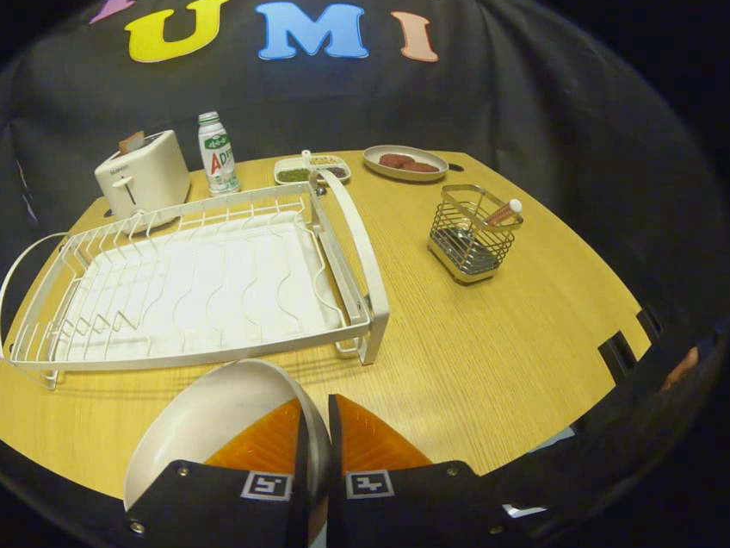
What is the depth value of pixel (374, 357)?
That's 23.1 cm.
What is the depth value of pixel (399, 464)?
That's 7.5 cm.
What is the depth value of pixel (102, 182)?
That's 28.4 cm.
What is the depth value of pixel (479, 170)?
That's 76.1 cm.
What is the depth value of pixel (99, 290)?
That's 26.5 cm.
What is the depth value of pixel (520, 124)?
That's 79.2 cm.
